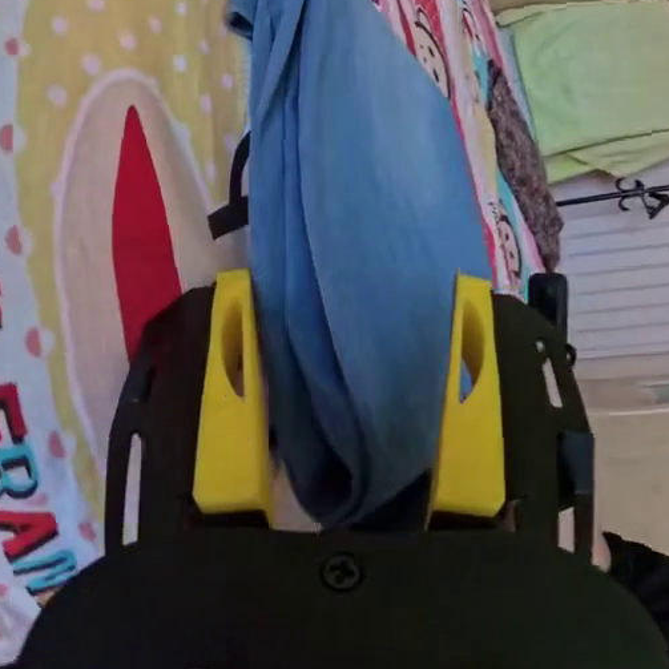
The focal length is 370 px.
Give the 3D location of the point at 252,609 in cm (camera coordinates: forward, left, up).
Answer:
(4.7, 1.3, -4.1)

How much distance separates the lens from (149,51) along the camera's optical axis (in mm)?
118

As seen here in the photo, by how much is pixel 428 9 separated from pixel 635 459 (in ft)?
4.97

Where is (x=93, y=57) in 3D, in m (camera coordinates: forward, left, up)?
(0.099, 0.094, 0.099)

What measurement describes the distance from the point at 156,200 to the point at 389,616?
0.14m

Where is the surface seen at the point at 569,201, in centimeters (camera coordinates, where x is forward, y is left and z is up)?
(190.1, -143.6, 77.5)

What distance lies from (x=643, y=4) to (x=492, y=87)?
1879 mm

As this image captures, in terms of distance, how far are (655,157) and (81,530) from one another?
2.55 m

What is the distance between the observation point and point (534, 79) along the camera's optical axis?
156.8 cm

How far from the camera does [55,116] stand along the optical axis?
0.09 m

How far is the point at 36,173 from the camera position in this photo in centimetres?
9.3

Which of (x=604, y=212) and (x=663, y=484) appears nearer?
(x=663, y=484)

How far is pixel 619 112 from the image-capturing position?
4.616 ft

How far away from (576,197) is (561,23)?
41.83 inches

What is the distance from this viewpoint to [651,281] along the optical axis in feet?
5.90

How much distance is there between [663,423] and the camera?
3.960ft

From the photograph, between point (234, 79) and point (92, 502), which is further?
point (234, 79)

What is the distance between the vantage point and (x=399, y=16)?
1.154 ft

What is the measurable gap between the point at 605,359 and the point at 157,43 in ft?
8.80

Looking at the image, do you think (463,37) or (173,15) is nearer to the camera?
(173,15)

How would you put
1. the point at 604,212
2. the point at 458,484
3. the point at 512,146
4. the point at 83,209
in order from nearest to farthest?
the point at 458,484 → the point at 83,209 → the point at 512,146 → the point at 604,212

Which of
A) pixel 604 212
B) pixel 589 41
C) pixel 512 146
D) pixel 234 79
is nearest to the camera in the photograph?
pixel 234 79

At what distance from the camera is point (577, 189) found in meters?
1.86
